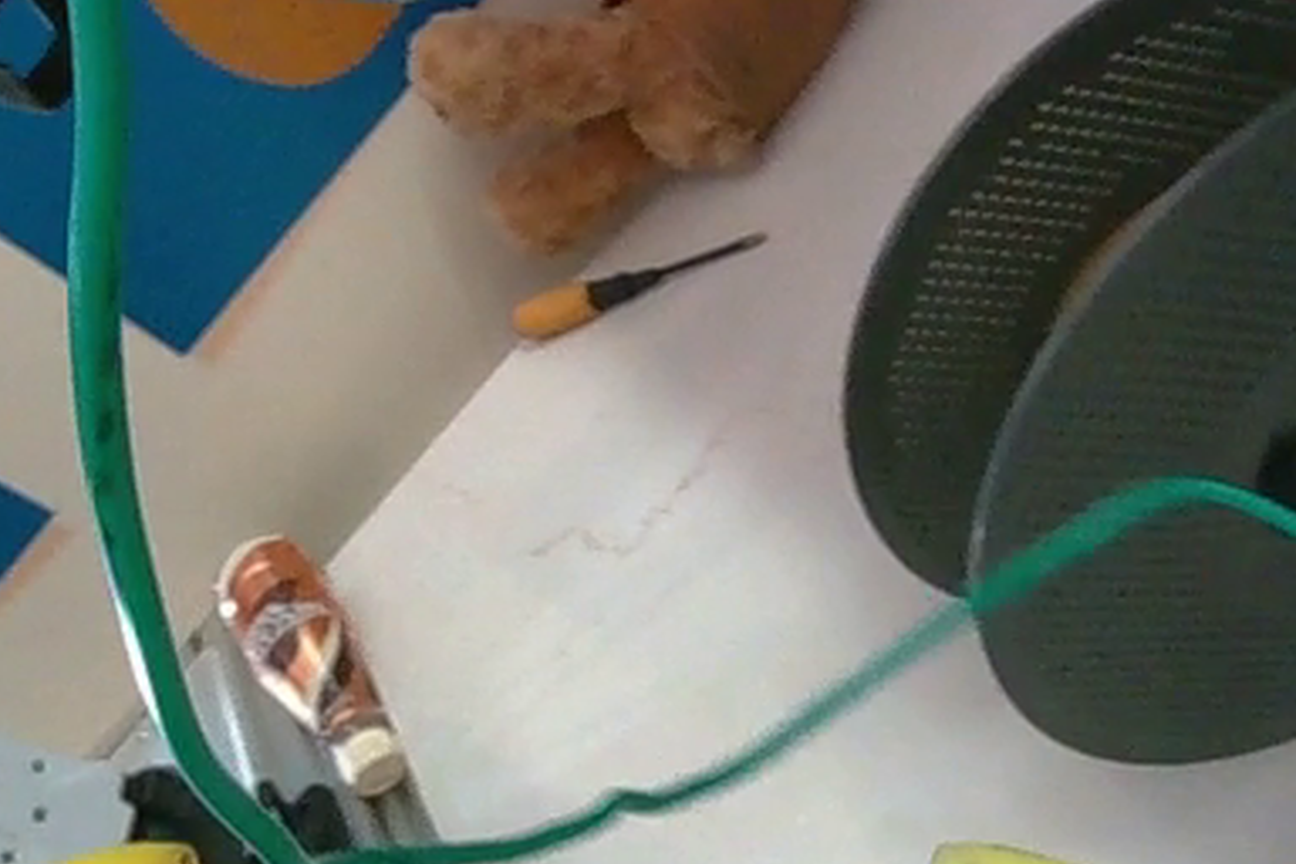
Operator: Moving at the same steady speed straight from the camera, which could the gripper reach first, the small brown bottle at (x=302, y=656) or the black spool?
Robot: The black spool.
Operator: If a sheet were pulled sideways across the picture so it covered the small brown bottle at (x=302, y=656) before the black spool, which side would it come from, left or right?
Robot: Left.
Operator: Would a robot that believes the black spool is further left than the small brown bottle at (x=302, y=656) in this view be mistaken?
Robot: Yes.
